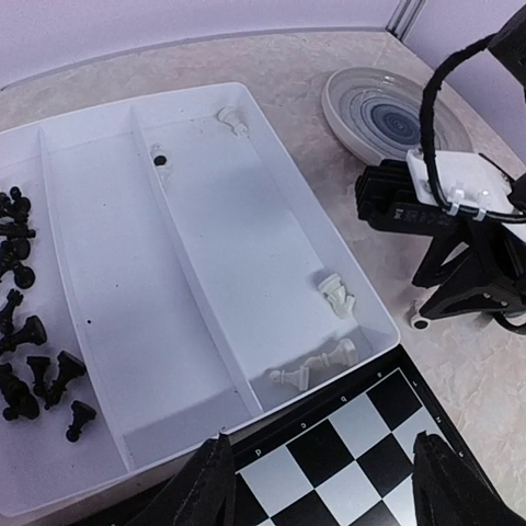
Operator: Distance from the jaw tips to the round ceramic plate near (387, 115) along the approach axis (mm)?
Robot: 387mm or so.
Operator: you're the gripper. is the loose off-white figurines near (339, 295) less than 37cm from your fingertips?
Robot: yes
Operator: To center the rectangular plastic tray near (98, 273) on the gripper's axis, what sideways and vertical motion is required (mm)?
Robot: Shift 150mm left and 22mm down.
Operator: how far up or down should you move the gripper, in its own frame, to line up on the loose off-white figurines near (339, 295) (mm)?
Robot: You'd move 54mm down.
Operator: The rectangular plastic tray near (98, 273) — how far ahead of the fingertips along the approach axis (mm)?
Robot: It's 146mm.
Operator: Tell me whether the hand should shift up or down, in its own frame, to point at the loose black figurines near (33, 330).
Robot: Move the gripper down.
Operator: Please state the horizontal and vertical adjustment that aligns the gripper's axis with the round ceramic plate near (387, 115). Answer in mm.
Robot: Go 81mm right and 56mm up.
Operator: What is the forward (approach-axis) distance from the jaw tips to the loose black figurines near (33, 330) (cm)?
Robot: 9.1cm from the fingertips.
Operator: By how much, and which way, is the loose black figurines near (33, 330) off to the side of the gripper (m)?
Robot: Close to 0.174m left.
